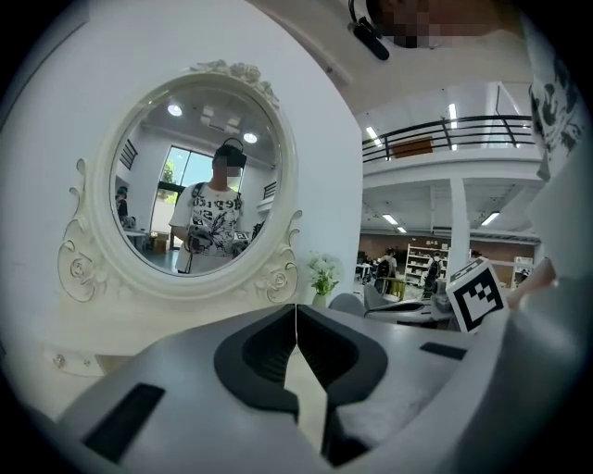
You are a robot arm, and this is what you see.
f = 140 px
Q: the camera and the spot at pixel (404, 179) more than 900 mm apart? (yes/no)
A: yes
Q: does the camera sit more than 100 mm from the spot at pixel (220, 293)
(yes/no)
A: yes
Q: Camera distance of the spot at pixel (193, 286)?
A: Its depth is about 263 mm.
Q: Order the spot at pixel (346, 287) and the spot at pixel (302, 110) by distance to the camera: which is closest?
A: I'd say the spot at pixel (302, 110).
